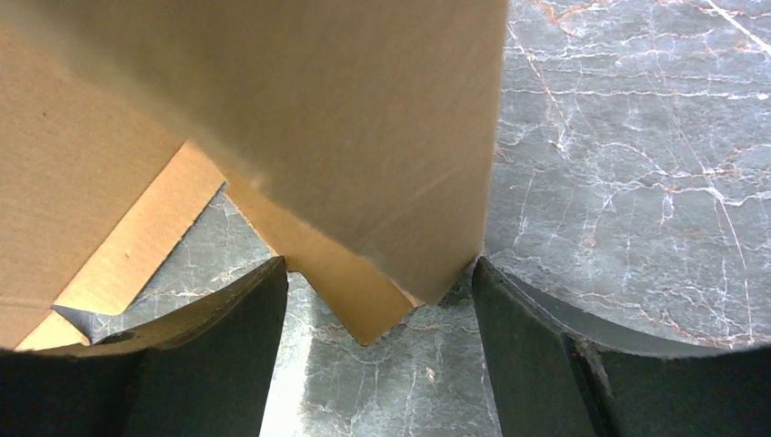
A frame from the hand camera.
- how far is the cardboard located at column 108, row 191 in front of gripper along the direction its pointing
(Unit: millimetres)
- 21 mm from the fingertips.
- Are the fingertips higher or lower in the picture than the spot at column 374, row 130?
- The fingertips are lower in the picture.
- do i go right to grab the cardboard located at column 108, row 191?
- no
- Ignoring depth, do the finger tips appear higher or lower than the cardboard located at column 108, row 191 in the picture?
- The finger tips are lower in the picture.
